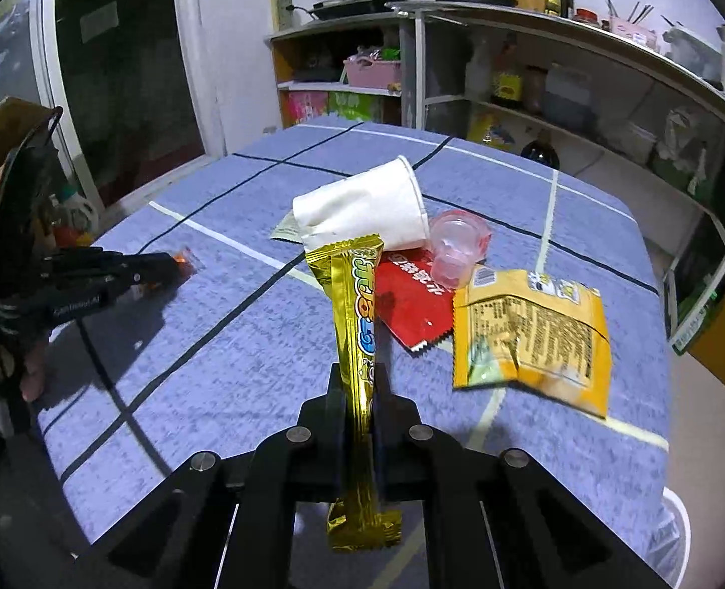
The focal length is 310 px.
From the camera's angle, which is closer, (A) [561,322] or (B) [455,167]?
(A) [561,322]

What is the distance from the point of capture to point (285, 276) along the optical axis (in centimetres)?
22.2

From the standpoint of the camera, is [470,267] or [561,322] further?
[470,267]

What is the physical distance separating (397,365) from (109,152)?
5.010 feet

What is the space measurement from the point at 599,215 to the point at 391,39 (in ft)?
2.792

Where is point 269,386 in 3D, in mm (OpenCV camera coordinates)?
(-51, 51, 160)

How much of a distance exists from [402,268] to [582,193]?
1.030 ft

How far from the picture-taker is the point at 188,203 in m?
0.318

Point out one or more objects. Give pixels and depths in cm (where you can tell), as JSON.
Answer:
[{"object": "gold snack-bar wrapper", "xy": [362, 322], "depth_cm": 10.6}, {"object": "yellow packet", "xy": [532, 332], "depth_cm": 14.4}, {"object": "tipped white paper cup", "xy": [362, 211], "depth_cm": 18.9}, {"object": "red wrapper", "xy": [417, 307], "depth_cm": 18.2}, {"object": "small clear plastic cup", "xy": [457, 246]}]

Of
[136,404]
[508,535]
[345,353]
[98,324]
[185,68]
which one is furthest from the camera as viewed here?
[185,68]

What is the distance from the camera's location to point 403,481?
63mm

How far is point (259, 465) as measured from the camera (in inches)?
2.45

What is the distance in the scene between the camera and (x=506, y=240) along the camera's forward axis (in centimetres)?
24.6

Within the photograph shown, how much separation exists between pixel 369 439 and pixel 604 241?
31.3cm

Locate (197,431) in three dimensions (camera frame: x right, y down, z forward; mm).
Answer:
(-89, 75, 139)

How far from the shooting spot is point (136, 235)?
28.0 cm

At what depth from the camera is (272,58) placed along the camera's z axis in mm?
1027

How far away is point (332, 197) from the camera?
0.633 feet
